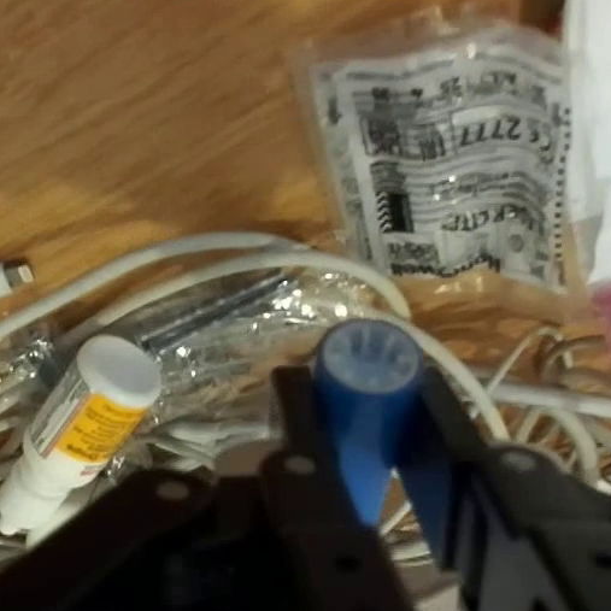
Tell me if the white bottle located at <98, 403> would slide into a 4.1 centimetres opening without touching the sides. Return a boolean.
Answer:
true
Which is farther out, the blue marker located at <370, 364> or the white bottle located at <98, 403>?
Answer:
the white bottle
